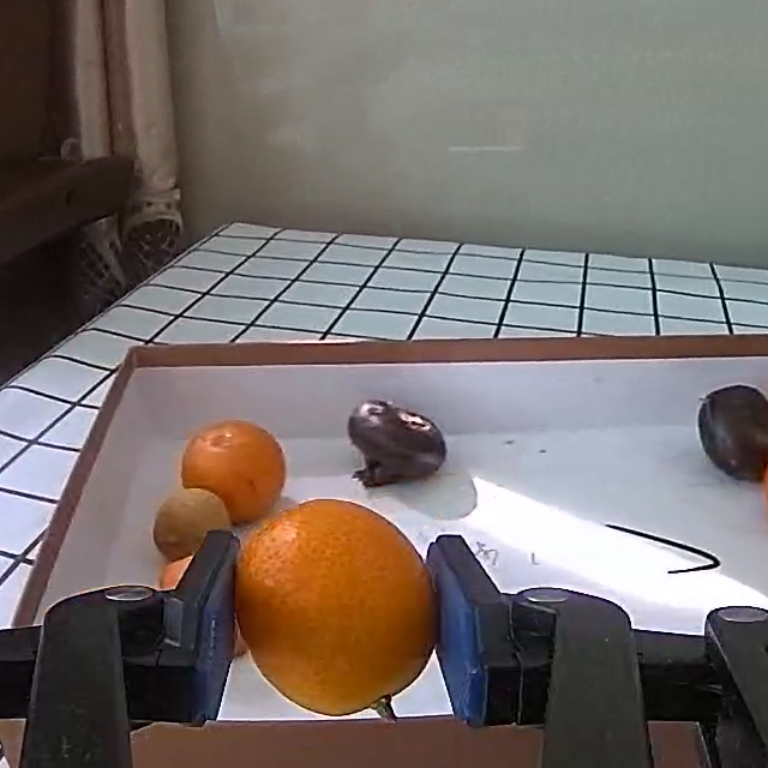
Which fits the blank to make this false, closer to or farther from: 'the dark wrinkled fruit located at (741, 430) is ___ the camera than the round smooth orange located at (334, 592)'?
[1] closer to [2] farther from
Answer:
1
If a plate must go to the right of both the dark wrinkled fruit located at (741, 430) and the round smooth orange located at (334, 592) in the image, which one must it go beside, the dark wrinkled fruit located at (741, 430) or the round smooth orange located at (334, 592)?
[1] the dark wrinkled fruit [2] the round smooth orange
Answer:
1
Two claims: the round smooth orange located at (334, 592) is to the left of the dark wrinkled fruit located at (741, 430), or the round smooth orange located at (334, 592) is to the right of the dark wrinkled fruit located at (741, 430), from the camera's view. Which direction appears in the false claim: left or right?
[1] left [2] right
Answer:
2
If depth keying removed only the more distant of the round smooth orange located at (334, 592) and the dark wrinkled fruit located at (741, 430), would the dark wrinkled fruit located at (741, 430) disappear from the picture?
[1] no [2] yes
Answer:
2
